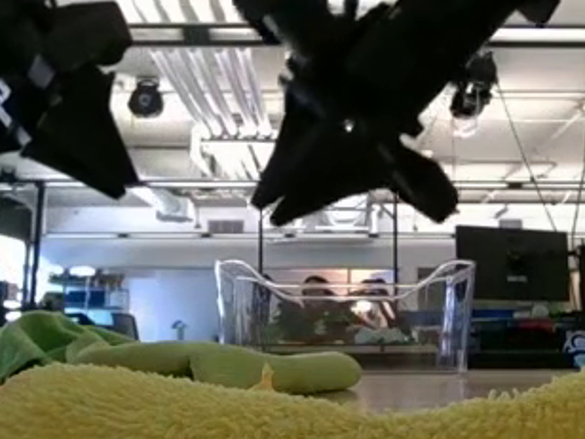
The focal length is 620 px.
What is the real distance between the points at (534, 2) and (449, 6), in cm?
5.8
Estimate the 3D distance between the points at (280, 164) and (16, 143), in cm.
27.5
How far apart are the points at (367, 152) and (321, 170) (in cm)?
3.1
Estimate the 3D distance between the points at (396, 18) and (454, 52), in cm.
3.9
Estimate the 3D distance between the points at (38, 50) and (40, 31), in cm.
1.2
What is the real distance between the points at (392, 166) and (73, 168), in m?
0.242
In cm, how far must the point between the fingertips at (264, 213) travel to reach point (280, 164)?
3.4
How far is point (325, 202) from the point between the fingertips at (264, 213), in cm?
3.8
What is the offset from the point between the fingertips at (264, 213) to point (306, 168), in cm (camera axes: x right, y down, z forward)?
2.7, -2.4, -2.4
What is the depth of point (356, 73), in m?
0.354
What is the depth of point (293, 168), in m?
0.355
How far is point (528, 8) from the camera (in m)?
0.377
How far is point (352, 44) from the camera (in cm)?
37.9
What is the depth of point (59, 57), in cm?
36.1
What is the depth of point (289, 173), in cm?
35.7
